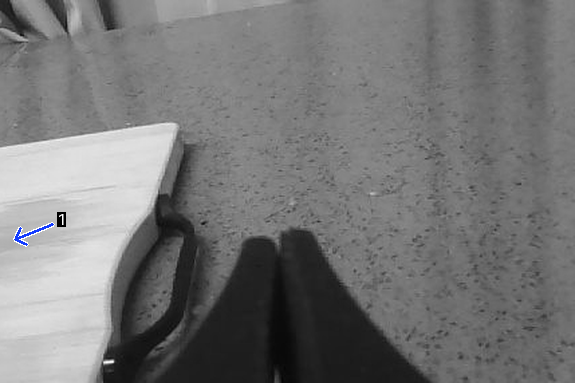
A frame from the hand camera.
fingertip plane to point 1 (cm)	15.7
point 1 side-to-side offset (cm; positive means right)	-11.6
